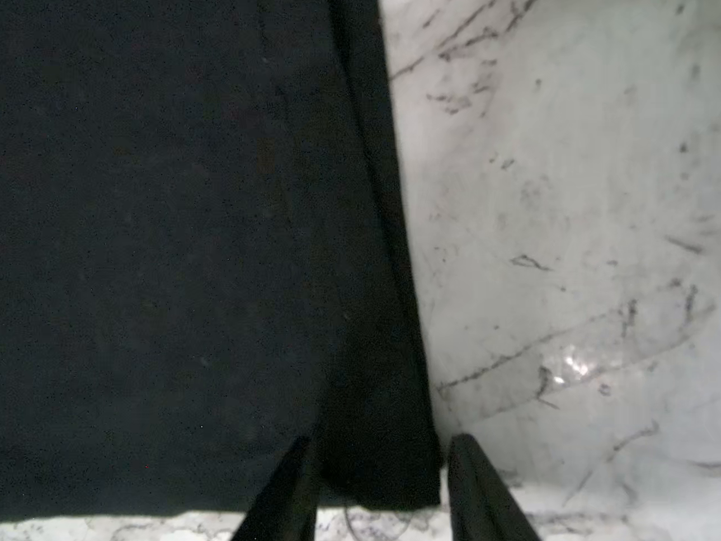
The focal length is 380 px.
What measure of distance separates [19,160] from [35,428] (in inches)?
3.12

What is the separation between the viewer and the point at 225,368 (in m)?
0.109

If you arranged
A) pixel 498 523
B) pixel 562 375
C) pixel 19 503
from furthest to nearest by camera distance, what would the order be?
pixel 19 503, pixel 562 375, pixel 498 523

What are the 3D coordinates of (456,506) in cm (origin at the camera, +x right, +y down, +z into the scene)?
(2.3, 5.3, 9.2)

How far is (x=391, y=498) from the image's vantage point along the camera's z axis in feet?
0.351

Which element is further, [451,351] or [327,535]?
[327,535]

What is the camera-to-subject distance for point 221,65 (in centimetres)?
8.8

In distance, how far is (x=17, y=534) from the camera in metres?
0.150

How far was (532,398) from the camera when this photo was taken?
93mm

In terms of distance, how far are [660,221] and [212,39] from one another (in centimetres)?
10.7

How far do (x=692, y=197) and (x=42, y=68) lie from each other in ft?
0.506

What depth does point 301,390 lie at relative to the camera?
10.7cm

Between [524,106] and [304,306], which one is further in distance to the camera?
[304,306]

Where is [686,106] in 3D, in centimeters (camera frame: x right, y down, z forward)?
(6.5, -3.1, 6.9)

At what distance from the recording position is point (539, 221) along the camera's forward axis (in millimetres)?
81

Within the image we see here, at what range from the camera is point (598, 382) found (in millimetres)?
88

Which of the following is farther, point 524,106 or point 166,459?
point 166,459

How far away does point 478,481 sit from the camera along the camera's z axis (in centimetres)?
7.7

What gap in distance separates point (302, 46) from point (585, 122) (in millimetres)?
63

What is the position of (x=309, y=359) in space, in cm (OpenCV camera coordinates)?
(-1.3, 2.2, 10.3)

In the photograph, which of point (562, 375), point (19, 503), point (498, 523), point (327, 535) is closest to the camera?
point (498, 523)

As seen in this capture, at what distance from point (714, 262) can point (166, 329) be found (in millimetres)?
134

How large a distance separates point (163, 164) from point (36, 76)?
0.126 ft
